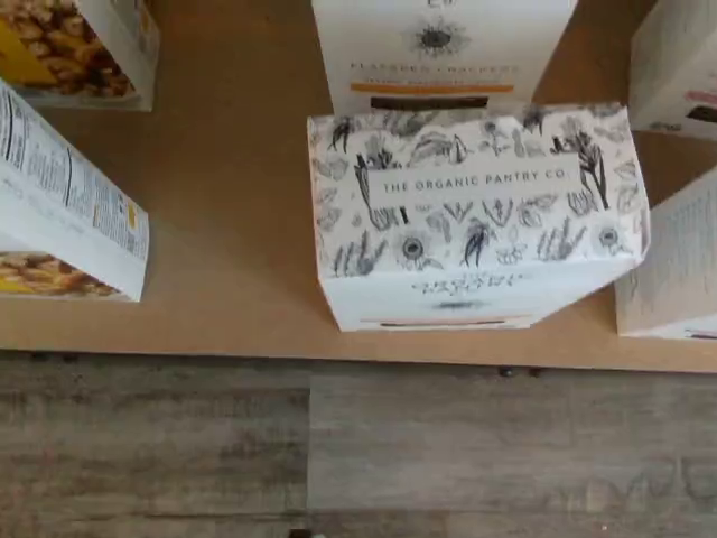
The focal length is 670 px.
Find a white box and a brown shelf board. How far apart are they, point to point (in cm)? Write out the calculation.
White box: at (475, 213), depth ≈ 24.6 cm
Brown shelf board: at (224, 291), depth ≈ 42.9 cm
Offset across the image ≈ 13.4 cm
Depth offset = 42.9 - 24.6 = 18.3 cm
Straight-line distance = √(offset across the image² + depth offset²) = √(13.4² + 18.3²) = 22.7 cm
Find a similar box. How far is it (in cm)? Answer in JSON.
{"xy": [438, 45], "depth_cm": 33.8}
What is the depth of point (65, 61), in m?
0.383
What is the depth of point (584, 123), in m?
0.247
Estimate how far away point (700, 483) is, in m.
0.473
